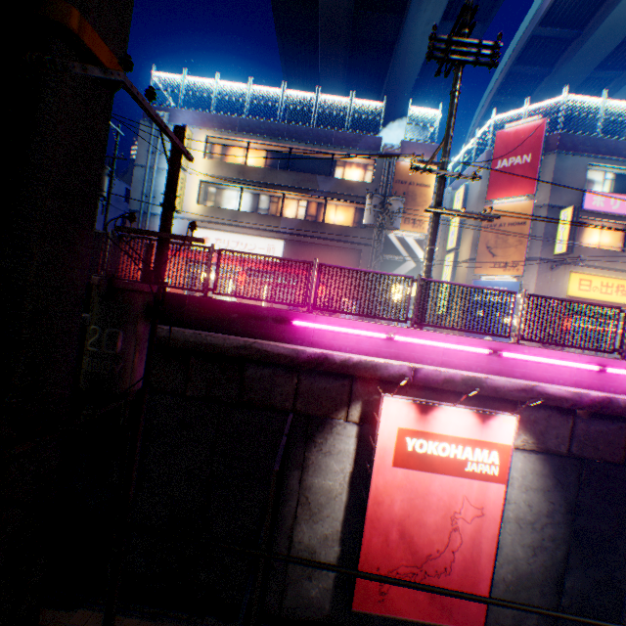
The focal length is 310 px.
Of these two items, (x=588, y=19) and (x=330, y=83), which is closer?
(x=588, y=19)

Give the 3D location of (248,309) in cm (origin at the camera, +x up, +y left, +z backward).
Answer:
(8, 149, -726)

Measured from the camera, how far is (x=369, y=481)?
6.26 m

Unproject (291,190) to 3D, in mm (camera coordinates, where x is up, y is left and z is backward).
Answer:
(8003, 1371, -20406)

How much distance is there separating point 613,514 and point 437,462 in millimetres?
4338

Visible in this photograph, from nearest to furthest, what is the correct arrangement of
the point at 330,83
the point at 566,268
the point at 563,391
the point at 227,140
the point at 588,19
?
the point at 563,391 < the point at 566,268 < the point at 227,140 < the point at 588,19 < the point at 330,83

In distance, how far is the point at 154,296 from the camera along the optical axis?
4570mm

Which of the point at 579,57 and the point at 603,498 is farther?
the point at 579,57

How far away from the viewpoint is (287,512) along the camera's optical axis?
6.96 meters

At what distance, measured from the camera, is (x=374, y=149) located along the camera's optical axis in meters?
20.3

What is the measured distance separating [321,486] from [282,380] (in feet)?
8.23

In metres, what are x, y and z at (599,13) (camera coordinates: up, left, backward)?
(20.71, -19.77, -21.62)

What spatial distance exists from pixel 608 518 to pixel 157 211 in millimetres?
24338

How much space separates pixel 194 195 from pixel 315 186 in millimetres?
7985

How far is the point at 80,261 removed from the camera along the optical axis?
18.8 feet

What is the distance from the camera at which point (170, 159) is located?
5473 millimetres

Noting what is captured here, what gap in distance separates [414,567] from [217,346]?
5.98 metres

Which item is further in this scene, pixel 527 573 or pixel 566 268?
pixel 566 268

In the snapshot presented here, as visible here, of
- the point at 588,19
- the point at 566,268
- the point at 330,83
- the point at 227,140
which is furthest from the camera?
the point at 330,83

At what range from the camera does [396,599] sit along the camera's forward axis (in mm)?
6246

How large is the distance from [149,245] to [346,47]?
1252 inches

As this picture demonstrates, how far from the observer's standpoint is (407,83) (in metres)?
30.6

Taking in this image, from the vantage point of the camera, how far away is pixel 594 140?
17.3 metres
